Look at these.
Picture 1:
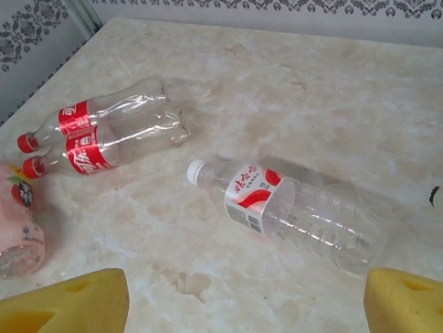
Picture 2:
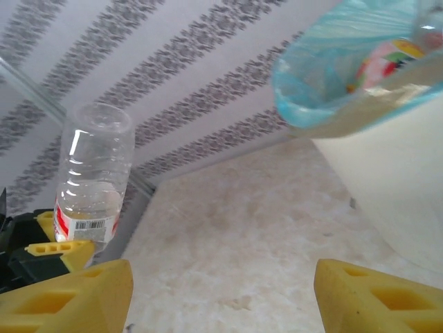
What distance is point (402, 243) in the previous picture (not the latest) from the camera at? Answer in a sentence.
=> The distance from the camera to point (402, 243) in the previous picture (not the latest) is 34.7 centimetres.
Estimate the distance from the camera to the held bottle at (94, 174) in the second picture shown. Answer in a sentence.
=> The held bottle at (94, 174) in the second picture shown appears at a camera distance of 26.4 centimetres.
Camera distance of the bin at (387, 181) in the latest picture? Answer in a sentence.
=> The bin at (387, 181) in the latest picture lies at roughly 24.2 centimetres from the camera.
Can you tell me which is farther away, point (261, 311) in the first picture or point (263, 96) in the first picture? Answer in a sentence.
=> For point (261, 311) in the first picture versus point (263, 96) in the first picture, the deeper object is point (263, 96) in the first picture.
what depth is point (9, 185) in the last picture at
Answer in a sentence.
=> The estimated depth of point (9, 185) in the last picture from the camera is 74.6 centimetres.
